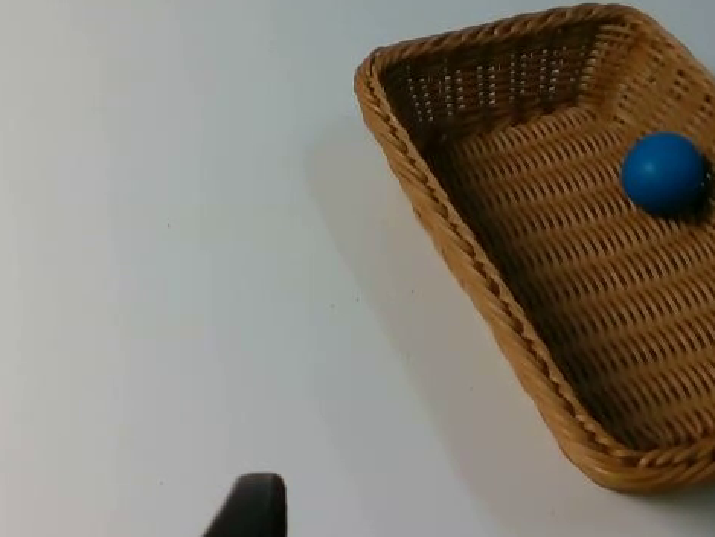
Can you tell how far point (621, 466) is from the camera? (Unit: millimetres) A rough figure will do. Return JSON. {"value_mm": 373}
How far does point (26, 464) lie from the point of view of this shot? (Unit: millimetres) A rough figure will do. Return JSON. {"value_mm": 428}
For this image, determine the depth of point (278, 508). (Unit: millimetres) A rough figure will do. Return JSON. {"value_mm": 105}
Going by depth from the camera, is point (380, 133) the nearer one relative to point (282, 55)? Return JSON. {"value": true}
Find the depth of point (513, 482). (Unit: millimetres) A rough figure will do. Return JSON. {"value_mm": 433}
